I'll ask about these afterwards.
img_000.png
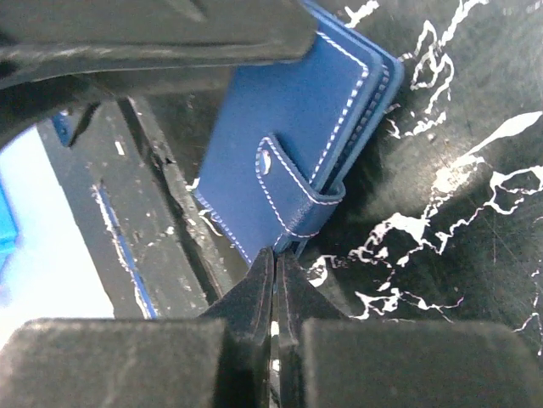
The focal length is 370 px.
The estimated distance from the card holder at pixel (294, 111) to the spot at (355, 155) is 0.025 metres.
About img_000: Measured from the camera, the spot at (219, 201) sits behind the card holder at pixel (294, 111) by 0.050 metres.
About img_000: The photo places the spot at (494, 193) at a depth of 0.119 metres.
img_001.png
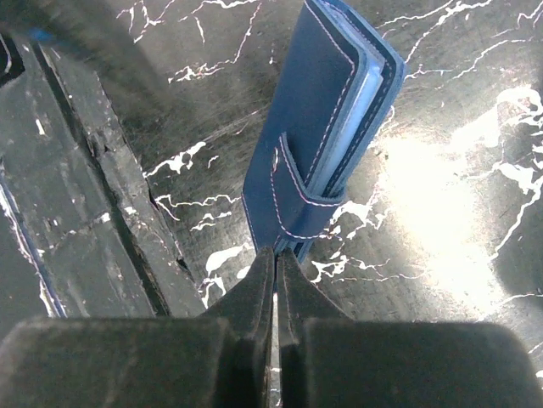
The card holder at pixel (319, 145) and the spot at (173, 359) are 0.092 metres apart.
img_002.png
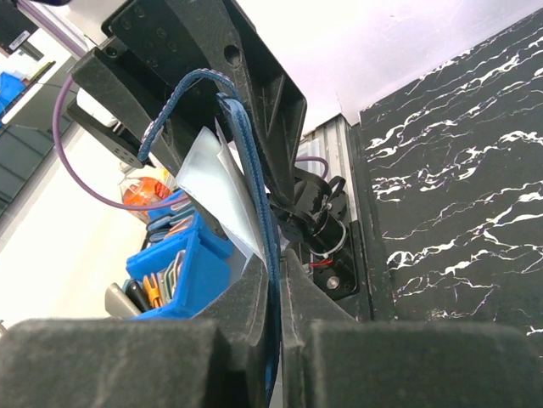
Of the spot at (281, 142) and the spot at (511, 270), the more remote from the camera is the spot at (511, 270).
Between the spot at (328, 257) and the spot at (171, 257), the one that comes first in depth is the spot at (328, 257).
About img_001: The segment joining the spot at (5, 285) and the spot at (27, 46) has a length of 0.163 metres.
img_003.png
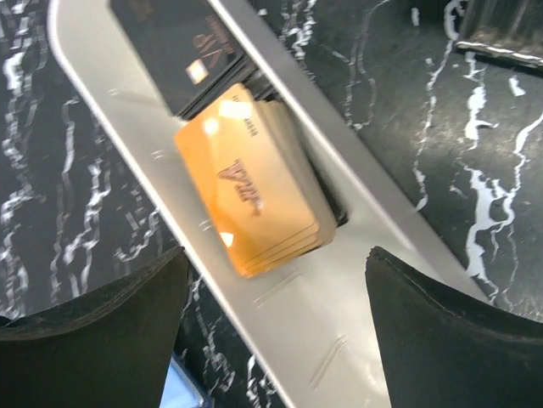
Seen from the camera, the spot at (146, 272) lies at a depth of 0.112 metres.
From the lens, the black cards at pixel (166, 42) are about 0.208 metres away.
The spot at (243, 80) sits 0.200 metres from the camera.
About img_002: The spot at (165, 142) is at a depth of 0.203 metres.
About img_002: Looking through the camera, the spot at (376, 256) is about 0.516 metres away.
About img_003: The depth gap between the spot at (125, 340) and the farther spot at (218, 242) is 0.131 metres.
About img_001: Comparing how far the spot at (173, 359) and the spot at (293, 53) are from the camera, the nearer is the spot at (173, 359).
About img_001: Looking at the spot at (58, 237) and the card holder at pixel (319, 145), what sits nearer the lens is the card holder at pixel (319, 145).
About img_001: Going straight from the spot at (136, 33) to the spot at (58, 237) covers 0.141 metres.
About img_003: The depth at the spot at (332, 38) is 0.237 metres.
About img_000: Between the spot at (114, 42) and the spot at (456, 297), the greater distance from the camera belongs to the spot at (456, 297).
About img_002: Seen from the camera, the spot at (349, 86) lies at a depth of 0.730 metres.
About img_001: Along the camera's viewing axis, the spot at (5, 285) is 0.254 metres out.
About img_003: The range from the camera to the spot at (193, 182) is 0.237 metres.
